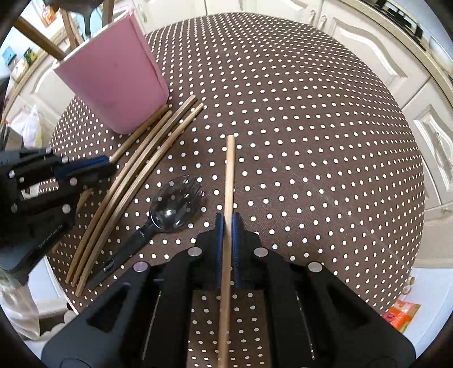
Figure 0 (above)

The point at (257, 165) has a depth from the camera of 13.9 centimetres.
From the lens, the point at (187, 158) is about 14.6 centimetres away.
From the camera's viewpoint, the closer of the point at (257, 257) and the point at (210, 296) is the point at (257, 257).
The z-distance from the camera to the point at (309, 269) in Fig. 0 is 6.5 centimetres.
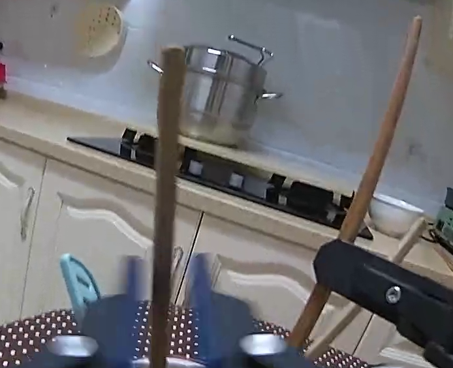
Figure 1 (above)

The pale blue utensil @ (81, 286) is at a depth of 16.6 centimetres.
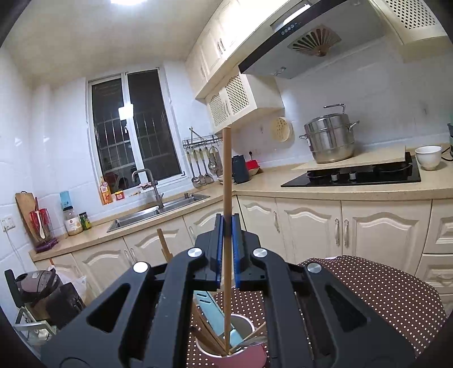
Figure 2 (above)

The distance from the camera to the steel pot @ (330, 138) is 77.3 centimetres.
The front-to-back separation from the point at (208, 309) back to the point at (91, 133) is 113.4 centimetres.
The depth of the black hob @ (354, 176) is 60.5 centimetres.
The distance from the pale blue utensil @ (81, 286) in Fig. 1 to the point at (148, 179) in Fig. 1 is 67.1 centimetres.
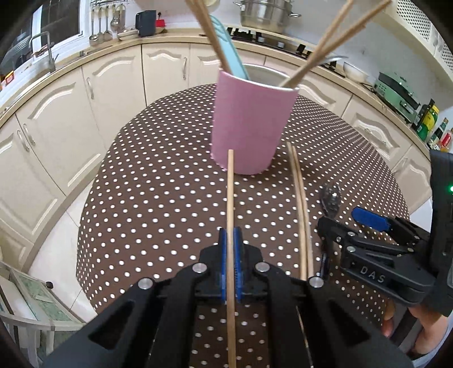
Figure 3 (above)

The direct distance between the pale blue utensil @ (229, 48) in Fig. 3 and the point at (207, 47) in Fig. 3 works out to 74.7 centimetres.
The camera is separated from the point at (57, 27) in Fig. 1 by 148.6 centimetres.
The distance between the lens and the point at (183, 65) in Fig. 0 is 18.4 centimetres.
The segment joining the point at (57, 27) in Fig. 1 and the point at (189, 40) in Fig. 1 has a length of 59.7 centimetres.
